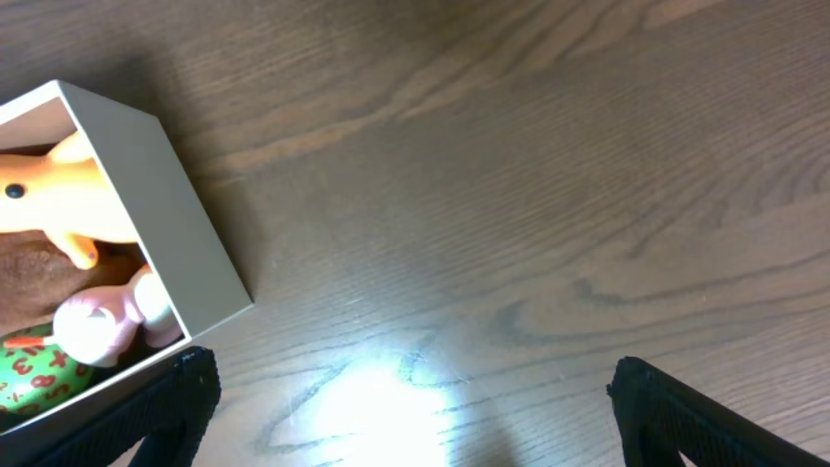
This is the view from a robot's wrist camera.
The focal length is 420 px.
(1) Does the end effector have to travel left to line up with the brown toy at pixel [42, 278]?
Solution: yep
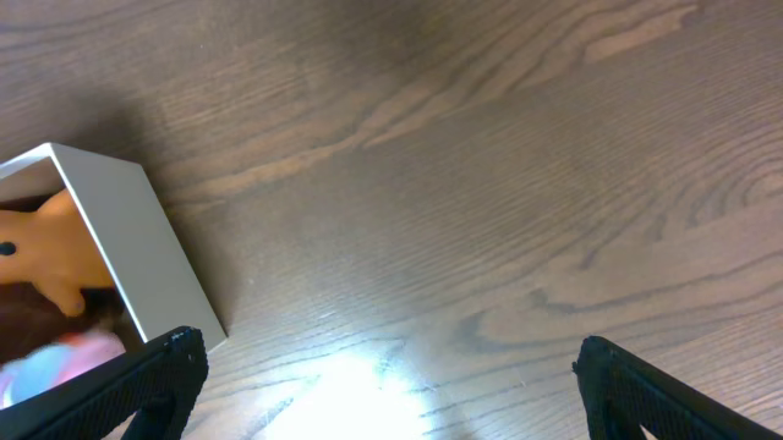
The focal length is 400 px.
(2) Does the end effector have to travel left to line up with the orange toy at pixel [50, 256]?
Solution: yep
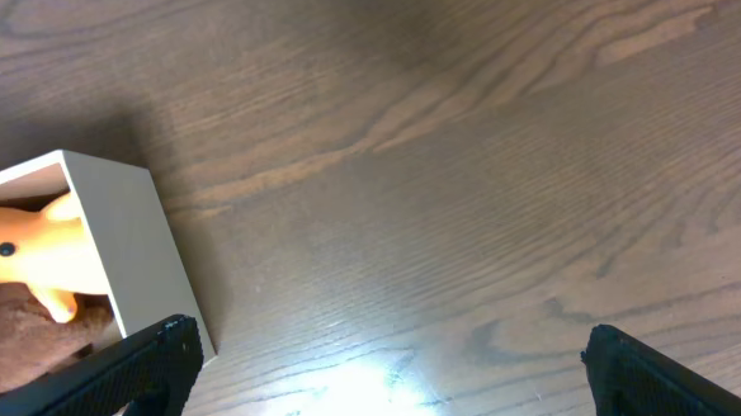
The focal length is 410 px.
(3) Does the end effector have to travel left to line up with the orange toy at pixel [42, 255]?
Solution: yep
